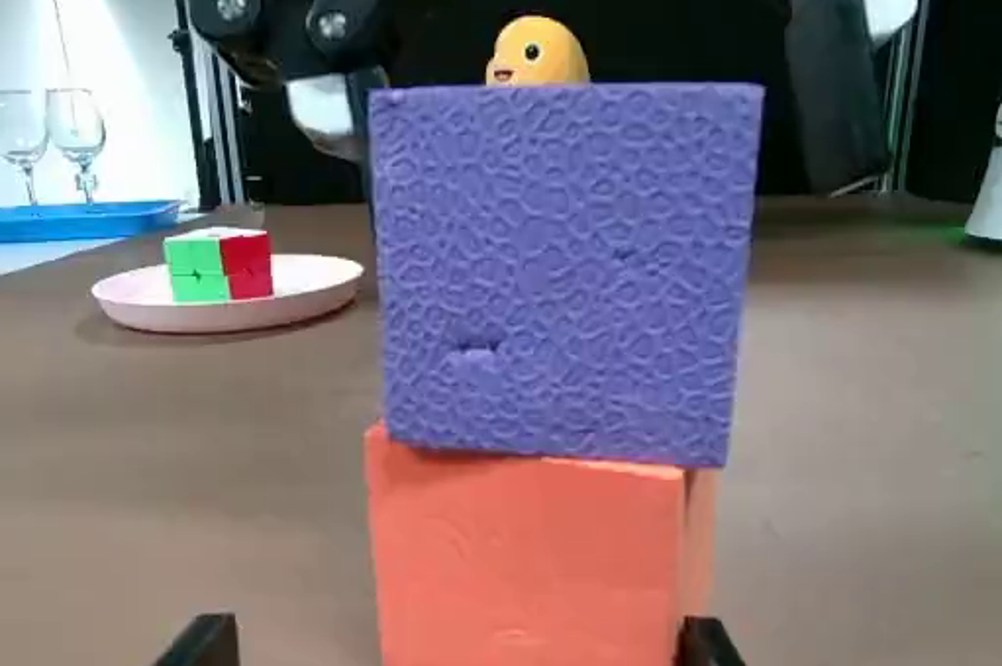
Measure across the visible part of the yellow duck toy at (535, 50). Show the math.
Real size ~ 9.5 cm
Opposite edges: (495, 50), (581, 50)
Apparent size = 581 - 495 = 86 px
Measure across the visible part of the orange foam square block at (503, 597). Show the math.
Real size ~ 5.9 cm
Opposite edges: (377, 580), (679, 621)
Apparent size = sqrt((679 - 377)**2 + (621 - 580)**2) = 305 px
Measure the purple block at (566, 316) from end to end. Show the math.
Real size ~ 6.0 cm
Opposite edges: (566, 87), (566, 455)
Apparent size = 455 - 87 = 368 px
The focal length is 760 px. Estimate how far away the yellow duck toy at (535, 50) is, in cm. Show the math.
Depth = focal length * real size / apparent size = 760 * 9.5 / 86 = 84.0 cm
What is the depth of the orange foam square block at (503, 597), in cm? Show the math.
Depth = focal length * real size / apparent size = 760 * 5.9 / 305 = 14.7 cm
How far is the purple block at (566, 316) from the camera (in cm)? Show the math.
Depth = focal length * real size / apparent size = 760 * 6.0 / 368 = 12.4 cm
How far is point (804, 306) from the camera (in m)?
0.510
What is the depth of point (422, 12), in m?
0.226
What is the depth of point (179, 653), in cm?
12.3
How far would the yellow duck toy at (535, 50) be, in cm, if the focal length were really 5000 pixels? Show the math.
Depth = focal length * real size / apparent size = 5000 * 9.5 / 86 = 552.3 cm
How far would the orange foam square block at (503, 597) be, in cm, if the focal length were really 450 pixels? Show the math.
Depth = focal length * real size / apparent size = 450 * 5.9 / 305 = 8.7 cm
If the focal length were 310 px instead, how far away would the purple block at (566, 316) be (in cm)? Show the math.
Depth = focal length * real size / apparent size = 310 * 6.0 / 368 = 5.1 cm
